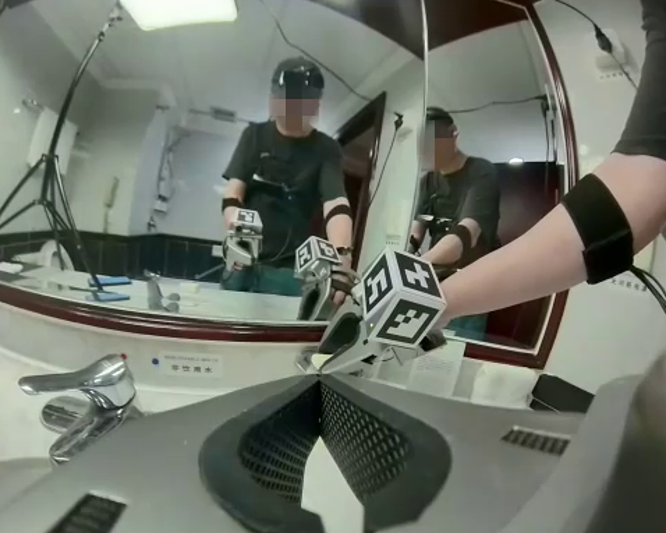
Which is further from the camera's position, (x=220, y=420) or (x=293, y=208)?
(x=293, y=208)

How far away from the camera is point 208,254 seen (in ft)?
6.965

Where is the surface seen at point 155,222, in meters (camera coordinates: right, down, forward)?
(-1.753, -0.446, 1.666)

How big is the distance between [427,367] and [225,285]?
0.853 meters

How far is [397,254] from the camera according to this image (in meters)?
0.223

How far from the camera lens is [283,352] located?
1.075 feet

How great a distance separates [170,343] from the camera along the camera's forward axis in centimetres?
25.0

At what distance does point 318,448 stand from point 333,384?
9.32 inches

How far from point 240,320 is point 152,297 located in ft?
0.735

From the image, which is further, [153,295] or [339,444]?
[153,295]

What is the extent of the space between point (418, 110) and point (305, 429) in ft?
3.477

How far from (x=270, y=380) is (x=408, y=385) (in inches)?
10.14

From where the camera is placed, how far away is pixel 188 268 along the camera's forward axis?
2.062 metres

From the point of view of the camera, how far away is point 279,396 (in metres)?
0.084

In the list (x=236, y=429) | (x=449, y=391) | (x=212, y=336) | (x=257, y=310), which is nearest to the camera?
(x=236, y=429)

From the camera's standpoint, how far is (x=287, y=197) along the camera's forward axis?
85.5 cm

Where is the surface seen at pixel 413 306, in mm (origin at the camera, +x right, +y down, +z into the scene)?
(76, 38, 193)

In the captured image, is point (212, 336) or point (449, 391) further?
point (449, 391)

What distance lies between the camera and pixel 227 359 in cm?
29.0

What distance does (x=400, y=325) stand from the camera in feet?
0.670

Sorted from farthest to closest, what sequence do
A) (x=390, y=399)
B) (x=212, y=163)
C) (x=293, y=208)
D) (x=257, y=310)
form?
1. (x=212, y=163)
2. (x=293, y=208)
3. (x=257, y=310)
4. (x=390, y=399)

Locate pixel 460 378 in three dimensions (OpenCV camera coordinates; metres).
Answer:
(0.269, 0.232, 0.376)

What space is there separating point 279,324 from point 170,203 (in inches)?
90.38
